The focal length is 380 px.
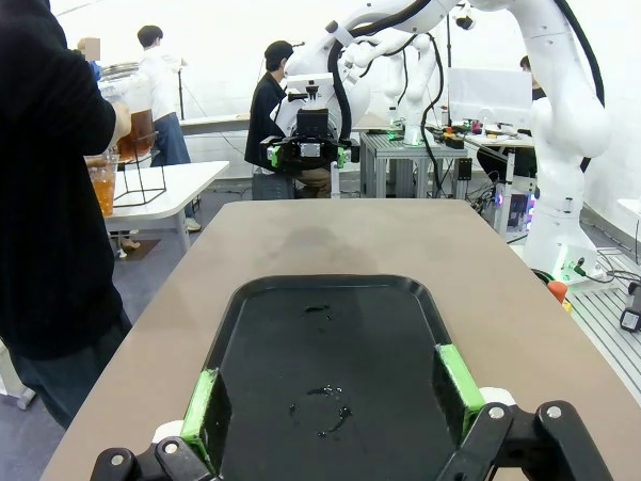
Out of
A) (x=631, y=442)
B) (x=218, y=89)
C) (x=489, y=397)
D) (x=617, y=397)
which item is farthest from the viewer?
(x=218, y=89)

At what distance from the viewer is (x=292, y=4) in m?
3.298

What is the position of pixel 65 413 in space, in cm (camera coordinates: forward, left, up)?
(52.8, 45.6, -29.9)

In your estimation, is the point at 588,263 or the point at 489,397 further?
the point at 588,263

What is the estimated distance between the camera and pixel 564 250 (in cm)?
71.8

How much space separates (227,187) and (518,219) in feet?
9.477

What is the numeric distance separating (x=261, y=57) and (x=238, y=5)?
60.8 centimetres

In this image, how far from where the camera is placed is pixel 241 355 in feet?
1.352

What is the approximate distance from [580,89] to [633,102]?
2627 millimetres

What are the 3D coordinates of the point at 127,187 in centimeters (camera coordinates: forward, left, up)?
(107.8, 59.4, 17.0)

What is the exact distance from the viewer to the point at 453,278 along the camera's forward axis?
0.558m

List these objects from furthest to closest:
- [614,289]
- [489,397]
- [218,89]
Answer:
[218,89] > [614,289] > [489,397]

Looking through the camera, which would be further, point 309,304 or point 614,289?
point 614,289

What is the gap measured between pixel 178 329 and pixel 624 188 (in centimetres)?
340.1

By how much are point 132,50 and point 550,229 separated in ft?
13.796

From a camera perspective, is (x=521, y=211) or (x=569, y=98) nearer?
(x=569, y=98)

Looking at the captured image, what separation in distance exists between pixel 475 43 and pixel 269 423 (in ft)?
13.347

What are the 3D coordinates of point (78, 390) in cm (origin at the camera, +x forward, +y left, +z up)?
(51.4, 40.3, -24.2)

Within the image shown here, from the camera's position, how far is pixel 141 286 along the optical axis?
2369mm

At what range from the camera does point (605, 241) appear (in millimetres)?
2675

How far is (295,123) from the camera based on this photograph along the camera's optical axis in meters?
0.609

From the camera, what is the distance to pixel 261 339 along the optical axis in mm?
437

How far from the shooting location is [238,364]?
1.307 feet
